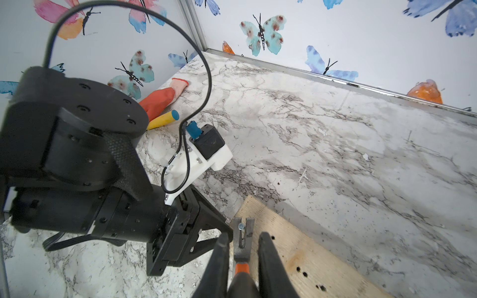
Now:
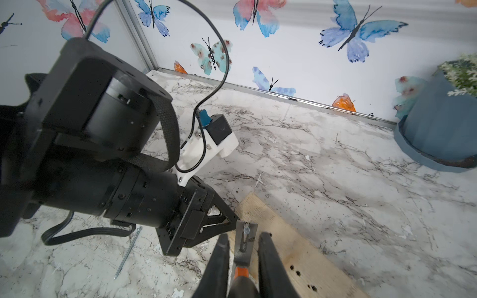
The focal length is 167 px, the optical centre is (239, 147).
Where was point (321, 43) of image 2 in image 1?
[406, 12]
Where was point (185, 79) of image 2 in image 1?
[232, 61]
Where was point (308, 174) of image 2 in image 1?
[364, 176]
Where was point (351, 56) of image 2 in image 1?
[452, 28]
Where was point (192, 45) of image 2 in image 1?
[242, 23]
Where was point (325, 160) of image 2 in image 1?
[389, 163]
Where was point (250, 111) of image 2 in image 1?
[299, 97]
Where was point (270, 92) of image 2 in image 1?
[325, 75]
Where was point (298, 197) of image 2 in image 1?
[349, 201]
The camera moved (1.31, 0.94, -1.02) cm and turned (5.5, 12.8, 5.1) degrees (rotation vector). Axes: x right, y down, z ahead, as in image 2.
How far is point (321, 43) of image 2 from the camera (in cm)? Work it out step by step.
In image 1: (406, 12)
Lens distortion: small, but non-square pixels can throw off triangulation
Estimated depth ≈ 37.3 cm
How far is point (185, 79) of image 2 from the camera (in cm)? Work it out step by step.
In image 1: (232, 61)
Lens distortion: small, but non-square pixels can throw off triangulation
Estimated depth ≈ 55.3 cm
